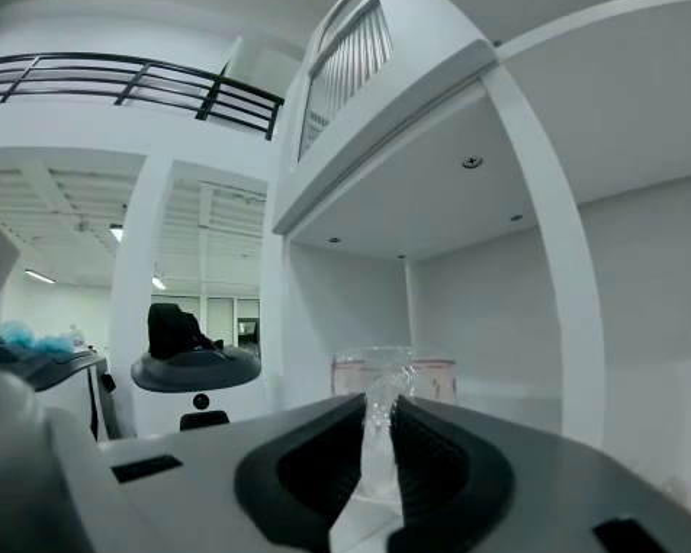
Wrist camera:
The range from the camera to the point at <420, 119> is 12.0 centimeters.
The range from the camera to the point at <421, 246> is 31.3 centimeters.
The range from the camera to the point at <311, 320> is 27.8 centimeters.
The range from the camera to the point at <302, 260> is 29.0 centimeters.
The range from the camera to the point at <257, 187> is 191.4 centimeters.
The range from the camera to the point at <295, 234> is 27.0 centimeters.
